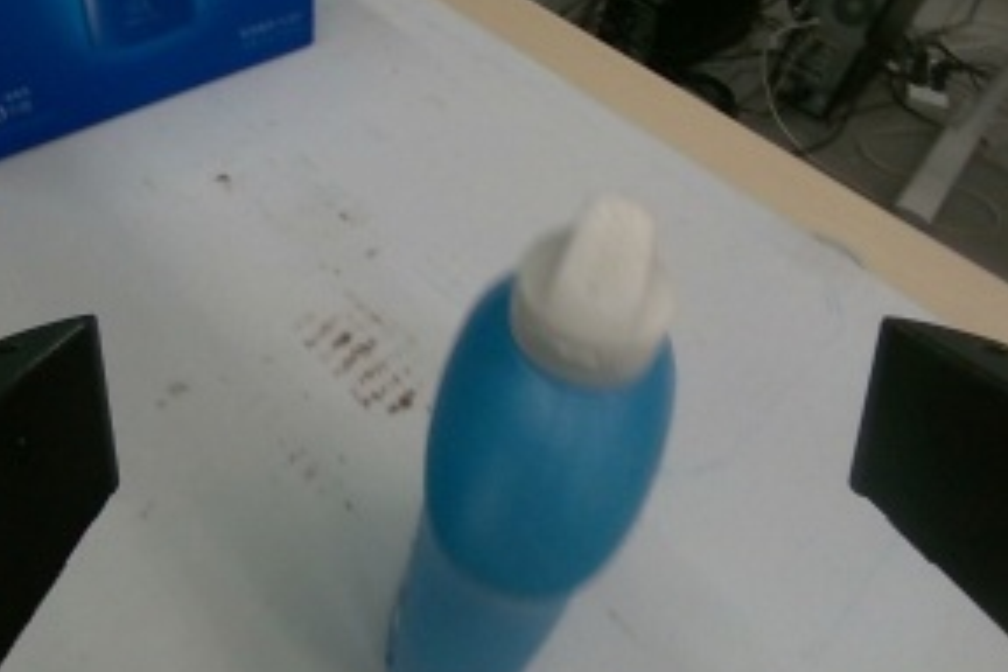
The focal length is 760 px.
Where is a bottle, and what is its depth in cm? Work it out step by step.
Location: (551, 425)
Edges: (431, 434), (645, 487)
Apparent size = √((645 − 431)² + (487 − 434)²) = 220 px
Actual size ≈ 4.5 cm
Depth = focal length × actual size ÷ apparent size = 760 × 4.5 ÷ 220 = 15.5 cm
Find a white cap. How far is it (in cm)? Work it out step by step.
Location: (596, 299)
Edges: (516, 290), (670, 290)
Apparent size = 670 − 516 = 154 px
Actual size ≈ 2.8 cm
Depth = focal length × actual size ÷ apparent size = 760 × 2.8 ÷ 154 = 13.8 cm
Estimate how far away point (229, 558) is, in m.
0.300
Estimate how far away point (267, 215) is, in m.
0.426
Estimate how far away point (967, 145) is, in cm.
163.8
